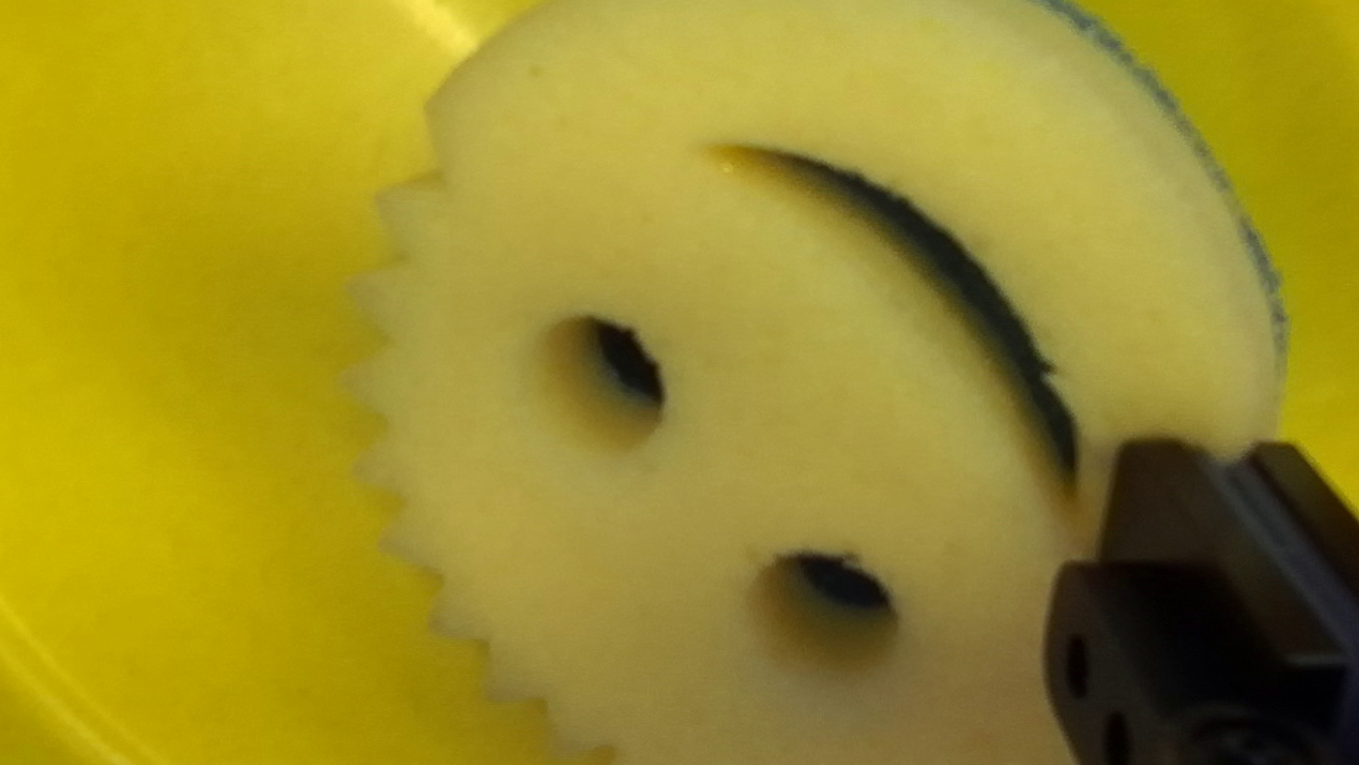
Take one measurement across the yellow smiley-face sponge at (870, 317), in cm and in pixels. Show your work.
Real size ≈ 9.8 cm
Edge pixels: (488, 670), (1139, 69)
Size in pixels = √((1139 − 488)² + (670 − 69)²) = 886 px
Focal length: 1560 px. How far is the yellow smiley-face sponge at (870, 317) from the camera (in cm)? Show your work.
Distance = focal length × real size / size in pixels = 1560 × 9.8 / 886 = 17.3 cm
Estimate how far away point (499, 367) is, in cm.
17.0
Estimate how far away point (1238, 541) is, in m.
0.130
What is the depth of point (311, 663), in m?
0.246
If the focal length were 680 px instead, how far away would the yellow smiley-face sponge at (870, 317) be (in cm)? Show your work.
Distance = focal length × real size / size in pixels = 680 × 9.8 / 886 = 7.5 cm
